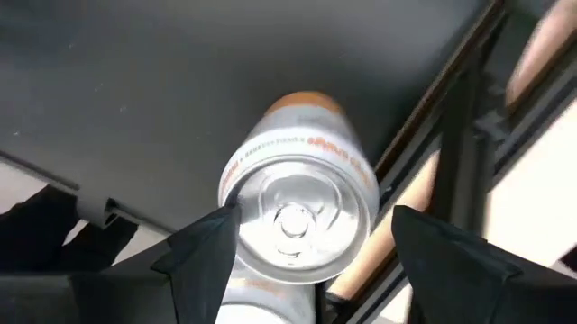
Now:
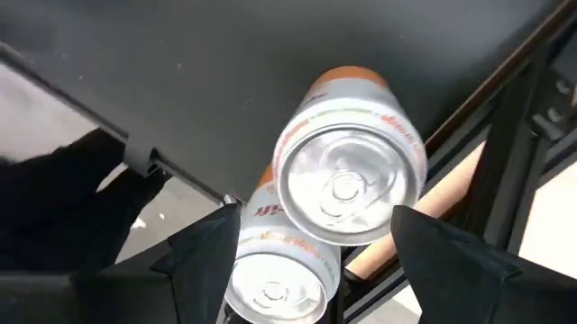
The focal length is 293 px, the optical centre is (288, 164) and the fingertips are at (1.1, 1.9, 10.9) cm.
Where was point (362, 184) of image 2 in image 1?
[311, 216]
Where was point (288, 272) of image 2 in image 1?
[258, 320]
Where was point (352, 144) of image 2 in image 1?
[293, 175]
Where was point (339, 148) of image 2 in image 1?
[280, 181]
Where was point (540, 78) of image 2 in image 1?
[476, 83]
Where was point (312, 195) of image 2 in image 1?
[264, 235]
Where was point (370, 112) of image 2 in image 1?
[312, 141]
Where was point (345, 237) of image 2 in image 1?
[310, 273]
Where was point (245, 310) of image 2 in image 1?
out of view
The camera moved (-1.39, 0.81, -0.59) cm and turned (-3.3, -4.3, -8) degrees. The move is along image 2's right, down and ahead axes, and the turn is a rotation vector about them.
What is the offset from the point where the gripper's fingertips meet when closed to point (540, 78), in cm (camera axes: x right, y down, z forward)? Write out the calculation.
Same point in image 1: (476, 83)
Lens distortion: small, but the point shifts too little to triangulate reliably
Depth: about 15.5 cm
Right of the camera: about 13.5 cm
Down from the camera: about -4.6 cm
From the fingertips = (right, down, depth) - fingertips = (13.5, -4.6, 15.5) - (1.1, 1.9, 10.9) = (12.4, -6.5, 4.6) cm
Between the fingers? no
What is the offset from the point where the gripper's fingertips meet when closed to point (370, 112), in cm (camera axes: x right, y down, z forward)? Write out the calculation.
Same point in image 1: (312, 141)
Lens distortion: small
Corrected for the turn = (312, 141) rotated by (3.3, 4.3, 8) degrees = (339, 129)
Parallax in x = 339 - 370 = -31 px
Pixels from centre = 339 - 288 = 51 px
Depth = (focal length * move right - pixels from centre * move ahead) / parallax = (293 * (-1.39) - 51 * (-0.59)) / (-31) = (-407.27 - (-30.09)) / (-31) = -377.18 / (-31) = 12.2 cm
Right of the camera = (x - centre x) * depth / focal length = (370 - 288) * 12.2 / 293 = 3.4 cm
Down from the camera = (y - centre y) * depth / focal length = (112 - 164) * 12.2 / 293 = -2.2 cm
From the fingertips = (right, down, depth) - fingertips = (3.4, -2.2, 12.2) - (1.1, 1.9, 10.9) = (2.3, -4.1, 1.3) cm
Between the fingers? no
